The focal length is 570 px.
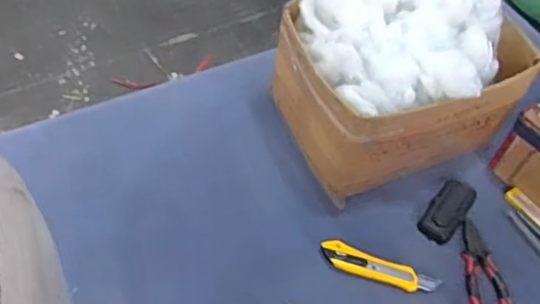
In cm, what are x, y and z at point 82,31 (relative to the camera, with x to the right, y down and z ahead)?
(-70.6, -45.1, 212.8)

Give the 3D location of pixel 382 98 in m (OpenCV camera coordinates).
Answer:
(0.149, -0.070, 0.780)

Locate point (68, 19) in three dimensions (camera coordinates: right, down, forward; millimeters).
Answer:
(-779, -512, 2182)

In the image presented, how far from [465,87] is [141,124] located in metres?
0.50

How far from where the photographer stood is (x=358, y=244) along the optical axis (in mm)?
845

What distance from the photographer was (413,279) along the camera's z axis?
79.9 cm

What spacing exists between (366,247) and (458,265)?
0.428 feet

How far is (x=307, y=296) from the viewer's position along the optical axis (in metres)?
0.79

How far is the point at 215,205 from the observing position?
842 millimetres

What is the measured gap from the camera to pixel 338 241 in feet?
2.71

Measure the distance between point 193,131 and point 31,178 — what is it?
267 millimetres

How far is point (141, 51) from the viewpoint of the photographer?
207.7 centimetres

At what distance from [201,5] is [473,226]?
1.60m

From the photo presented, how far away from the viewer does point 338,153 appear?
2.645 feet

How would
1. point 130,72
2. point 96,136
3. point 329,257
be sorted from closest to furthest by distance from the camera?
point 329,257 < point 96,136 < point 130,72

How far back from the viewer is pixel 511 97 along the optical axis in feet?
2.75

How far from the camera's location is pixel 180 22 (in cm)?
215.5

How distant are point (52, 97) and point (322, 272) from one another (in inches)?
56.20

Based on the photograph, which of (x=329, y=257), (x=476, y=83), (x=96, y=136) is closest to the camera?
(x=476, y=83)

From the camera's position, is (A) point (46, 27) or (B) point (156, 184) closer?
(B) point (156, 184)

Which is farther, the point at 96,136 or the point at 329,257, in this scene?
the point at 96,136

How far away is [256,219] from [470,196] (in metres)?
0.33
